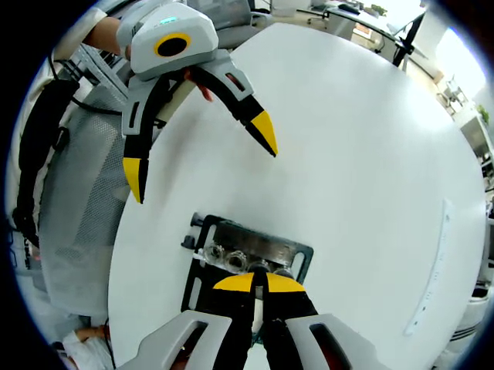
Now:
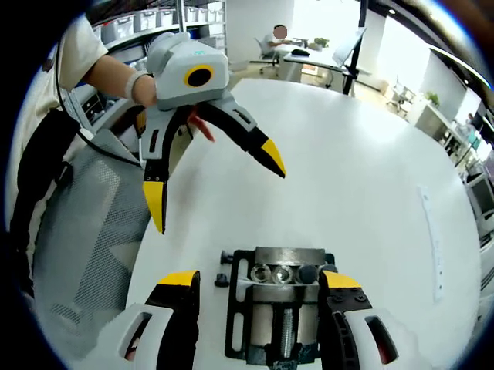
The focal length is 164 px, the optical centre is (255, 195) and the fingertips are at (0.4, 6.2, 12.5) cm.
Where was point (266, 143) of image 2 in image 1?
[259, 117]
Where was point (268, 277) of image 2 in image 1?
[221, 258]
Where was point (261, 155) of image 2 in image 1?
[251, 128]
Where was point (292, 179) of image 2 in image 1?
[293, 153]
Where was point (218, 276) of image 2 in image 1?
[186, 237]
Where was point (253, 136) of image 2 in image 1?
[244, 107]
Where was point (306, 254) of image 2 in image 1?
[273, 247]
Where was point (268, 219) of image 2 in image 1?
[253, 189]
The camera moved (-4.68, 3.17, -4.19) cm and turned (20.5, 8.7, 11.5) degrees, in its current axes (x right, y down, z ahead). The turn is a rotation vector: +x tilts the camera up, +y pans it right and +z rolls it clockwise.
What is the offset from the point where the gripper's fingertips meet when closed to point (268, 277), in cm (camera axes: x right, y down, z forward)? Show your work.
In image 1: (221, 258)
Lens distortion: small
Corrected for the turn = (221, 258) rotated by (-20.5, -8.7, -11.5) degrees = (206, 356)
Disparity in y = 356 - 277 = 79 px
Pixels from centre = 356 - 195 = 161 px
Depth = (focal length * move down - pixels from centre * move ahead) / disparity = (164 * 3.17 - 161 * (-4.19)) / 79 = (519.88 - (-674.59)) / 79 = 1194.47 / 79 = 15.1 cm
Right of the camera ≈ 1.4 cm
Down from the camera ≈ 8.2 cm
Offset = (right, down, depth) - fingertips = (1.4, 8.2, 15.1) - (0.4, 6.2, 12.5) = (1.0, 2.0, 2.6) cm
Between the fingers? no
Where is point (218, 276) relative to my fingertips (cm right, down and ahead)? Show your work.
In image 1: (186, 237)
Lens distortion: large, but it has little effect on this depth
Corrected for the turn = (186, 237) rotated by (-20.5, -8.7, -11.5) degrees = (156, 338)
Disparity in x = 156 - 218 = -62 px
Pixels from centre = 156 - 255 = -99 px
Depth = (focal length * move right - pixels from centre * move ahead) / disparity = (164 * (-4.68) - (-99) * (-4.19)) / (-62) = (-767.52 - 414.81) / (-62) = -1182.33 / (-62) = 19.1 cm
Right of the camera ≈ -4.7 cm
Down from the camera ≈ 10.5 cm
Offset = (right, down, depth) - fingertips = (-4.7, 10.5, 19.1) - (0.4, 6.2, 12.5) = (-5.1, 4.3, 6.6) cm
Between the fingers? no
